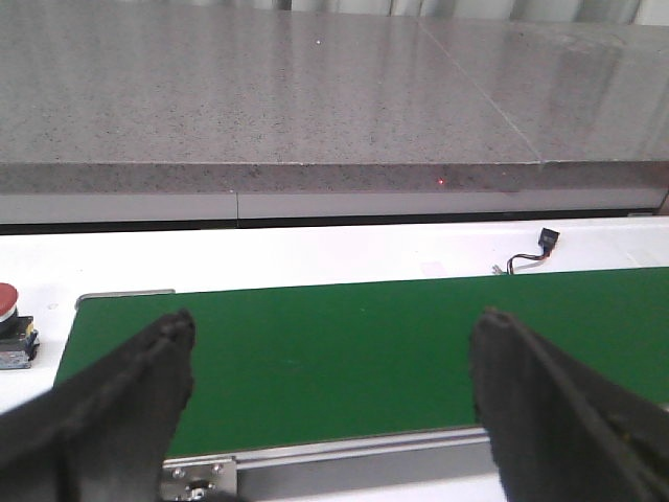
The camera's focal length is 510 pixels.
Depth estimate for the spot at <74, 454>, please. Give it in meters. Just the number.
0.07

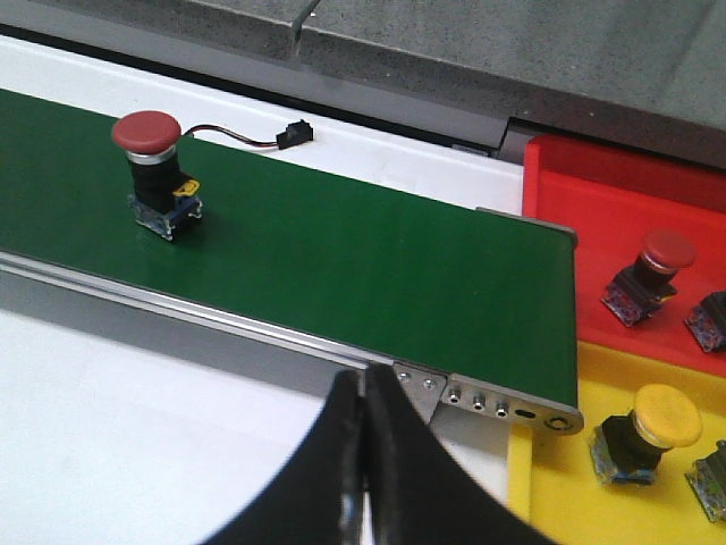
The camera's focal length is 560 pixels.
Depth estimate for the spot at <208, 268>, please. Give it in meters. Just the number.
0.36

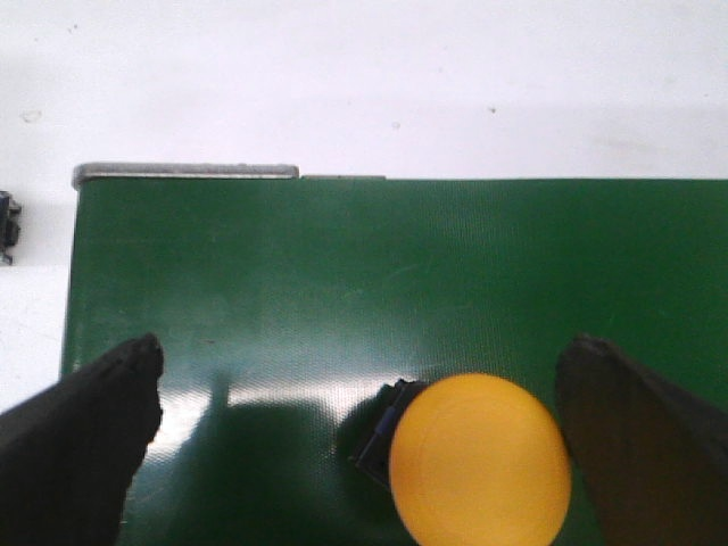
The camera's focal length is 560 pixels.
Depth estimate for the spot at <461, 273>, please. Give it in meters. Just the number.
0.20

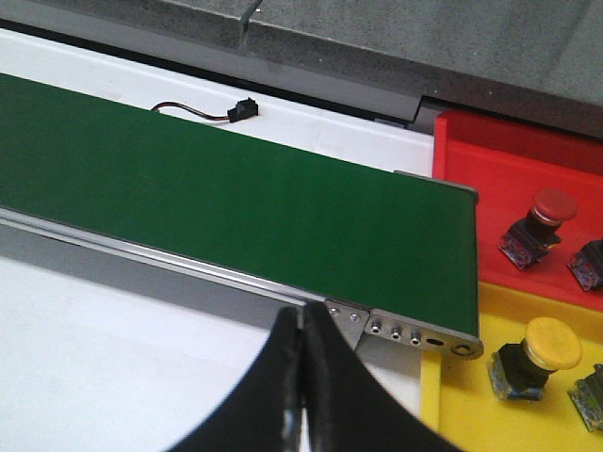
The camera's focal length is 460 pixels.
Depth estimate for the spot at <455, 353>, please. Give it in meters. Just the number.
0.33

